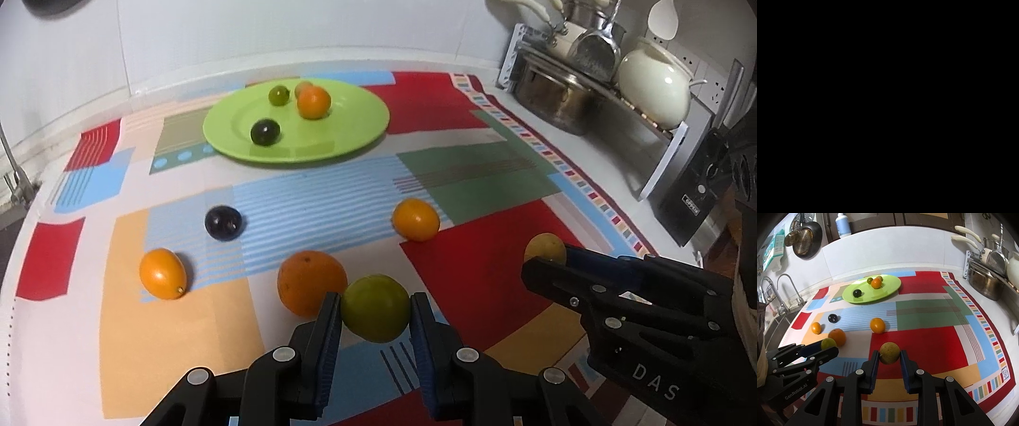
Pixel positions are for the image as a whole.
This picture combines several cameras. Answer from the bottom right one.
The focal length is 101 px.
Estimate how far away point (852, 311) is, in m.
0.28
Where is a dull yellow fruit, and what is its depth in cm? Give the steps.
Pixel: (889, 352)
Edges: (889, 341), (890, 364)
Size in the image = sqrt((890 - 889)**2 + (364 - 341)**2) = 23 px
True size ~ 2.6 cm
Depth = focal length * true size / size in the image = 101 * 2.6 / 23 = 11.4 cm
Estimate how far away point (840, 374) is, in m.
0.16
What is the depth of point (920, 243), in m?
0.32
